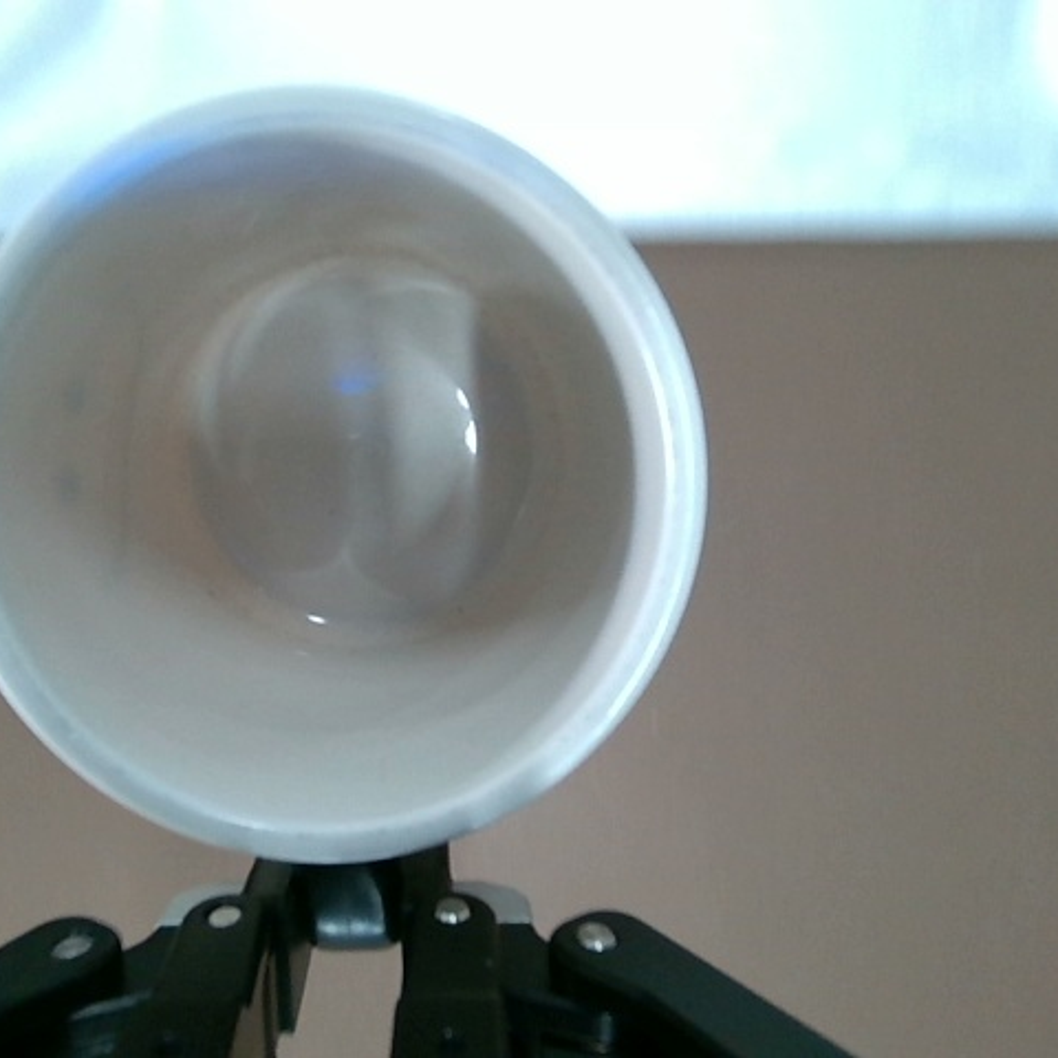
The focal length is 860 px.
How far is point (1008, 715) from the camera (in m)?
0.28
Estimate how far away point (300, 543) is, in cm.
19.2
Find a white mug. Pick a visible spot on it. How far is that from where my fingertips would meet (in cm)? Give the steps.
Where the fingertips would meet: pixel (361, 843), depth ≈ 16.4 cm
White mug: pixel (316, 472), depth ≈ 19.2 cm
Forward = object depth - fingertip depth = 19.2 - 16.4 = 2.8 cm
Right of the fingertips ≈ -1.2 cm
Down from the fingertips ≈ -7.3 cm
Total distance = √(forward² + right² + down²) = √(2.8² + (-1.2)² + (-7.3)²) = 7.9 cm
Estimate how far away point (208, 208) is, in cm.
13.2
